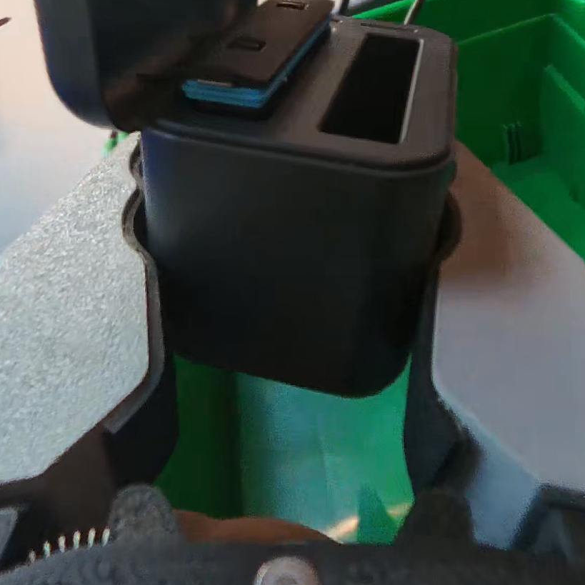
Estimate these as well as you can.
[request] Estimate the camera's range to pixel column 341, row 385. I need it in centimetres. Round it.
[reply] Approx. 10 cm.
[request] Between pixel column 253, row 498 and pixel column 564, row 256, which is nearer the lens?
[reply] Pixel column 564, row 256.
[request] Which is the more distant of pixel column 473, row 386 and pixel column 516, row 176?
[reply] Pixel column 516, row 176.
